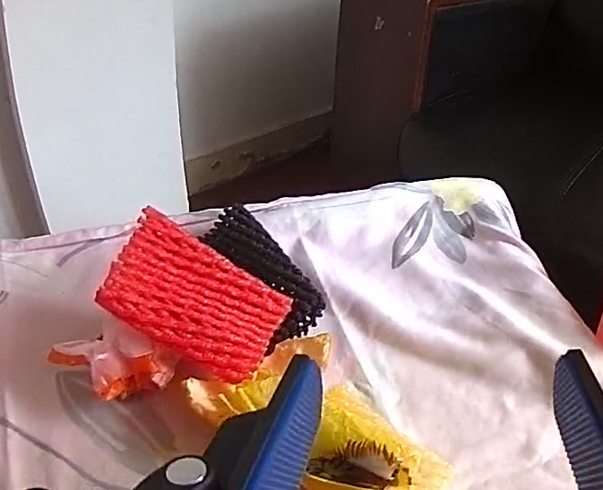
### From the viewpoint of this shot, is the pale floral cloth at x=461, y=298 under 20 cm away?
no

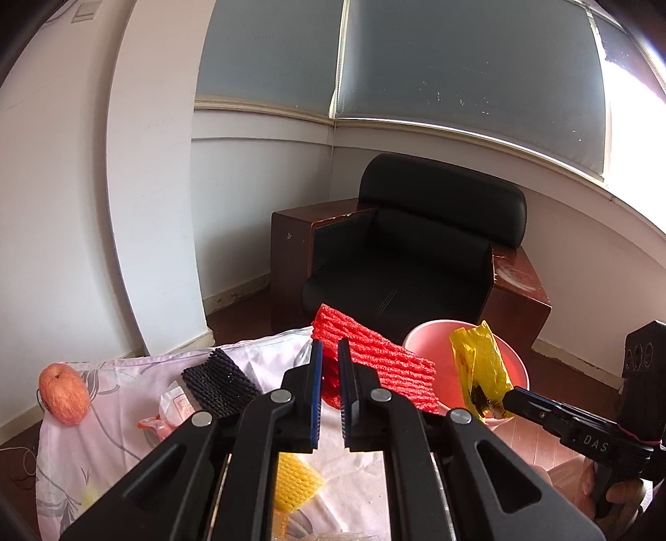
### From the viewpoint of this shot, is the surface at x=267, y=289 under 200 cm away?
yes

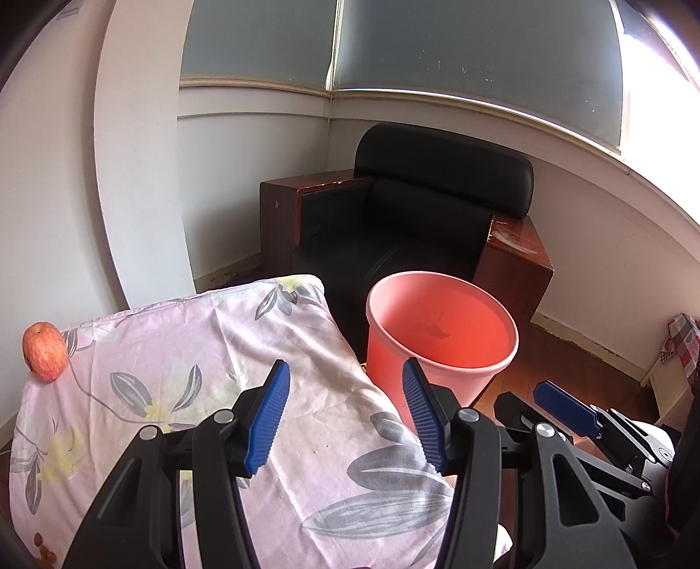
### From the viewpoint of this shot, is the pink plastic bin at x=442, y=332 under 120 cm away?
yes

